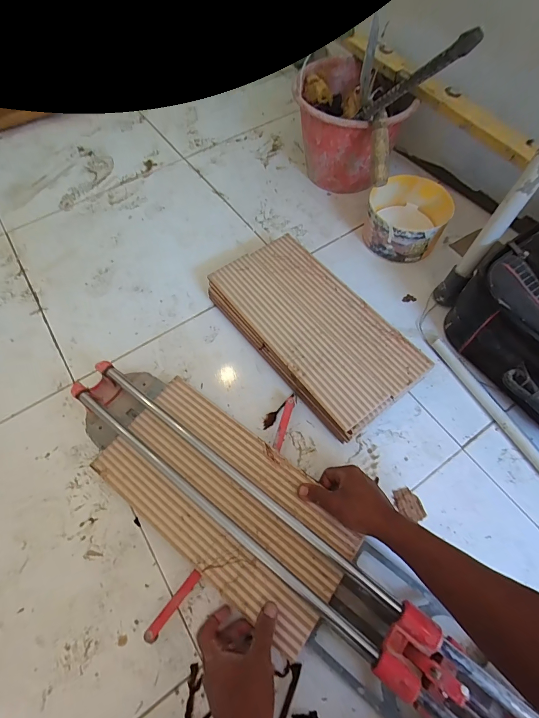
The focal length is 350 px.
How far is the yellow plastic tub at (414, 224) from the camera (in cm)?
77.7
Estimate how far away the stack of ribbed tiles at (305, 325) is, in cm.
66.0
